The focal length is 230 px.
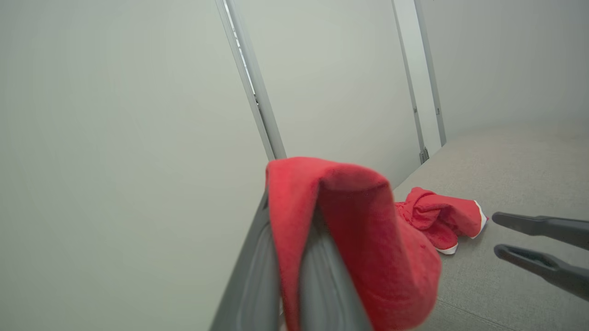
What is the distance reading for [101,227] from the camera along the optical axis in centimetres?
48.4

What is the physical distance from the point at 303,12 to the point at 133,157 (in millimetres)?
755

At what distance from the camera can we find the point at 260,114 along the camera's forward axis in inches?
29.07

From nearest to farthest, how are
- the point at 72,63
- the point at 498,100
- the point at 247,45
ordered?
1. the point at 72,63
2. the point at 247,45
3. the point at 498,100

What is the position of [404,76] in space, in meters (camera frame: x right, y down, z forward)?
(0.645, -0.484, 1.299)

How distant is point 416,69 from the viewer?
46.11 inches

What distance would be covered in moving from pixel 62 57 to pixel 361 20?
1.103 meters

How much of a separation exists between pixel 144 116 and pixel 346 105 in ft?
2.488

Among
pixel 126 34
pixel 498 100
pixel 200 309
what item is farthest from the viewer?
pixel 498 100

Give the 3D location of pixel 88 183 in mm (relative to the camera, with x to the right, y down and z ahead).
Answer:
(-449, 53, 470)

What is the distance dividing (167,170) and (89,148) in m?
0.166

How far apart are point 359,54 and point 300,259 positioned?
3.760 feet

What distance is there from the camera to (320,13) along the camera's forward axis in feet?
2.907

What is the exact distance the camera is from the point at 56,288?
43.2 cm

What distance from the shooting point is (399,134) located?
4.166 feet

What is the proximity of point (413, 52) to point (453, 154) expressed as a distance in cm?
61.3

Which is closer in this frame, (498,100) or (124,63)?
(124,63)

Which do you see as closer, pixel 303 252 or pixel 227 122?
pixel 303 252

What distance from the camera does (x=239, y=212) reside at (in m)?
0.690

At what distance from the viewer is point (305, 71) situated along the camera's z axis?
845 millimetres

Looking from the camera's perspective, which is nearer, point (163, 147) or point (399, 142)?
point (163, 147)

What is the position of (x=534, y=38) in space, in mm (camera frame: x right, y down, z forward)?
(913, -460, 790)

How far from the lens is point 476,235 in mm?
403
